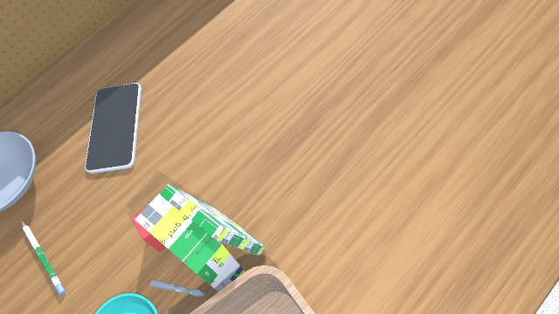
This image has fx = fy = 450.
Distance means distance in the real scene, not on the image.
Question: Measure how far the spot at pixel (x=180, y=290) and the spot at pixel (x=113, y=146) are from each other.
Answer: 25 centimeters

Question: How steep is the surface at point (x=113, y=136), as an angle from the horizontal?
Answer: 0°

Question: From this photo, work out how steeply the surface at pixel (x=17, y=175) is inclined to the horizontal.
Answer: 0°

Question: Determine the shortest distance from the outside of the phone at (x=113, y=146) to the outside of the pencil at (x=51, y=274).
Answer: 11 centimeters

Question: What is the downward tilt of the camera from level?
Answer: 60°

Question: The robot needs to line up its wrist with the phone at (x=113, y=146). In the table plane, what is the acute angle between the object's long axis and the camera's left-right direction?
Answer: 85°

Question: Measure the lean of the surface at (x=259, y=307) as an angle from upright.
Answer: 89°

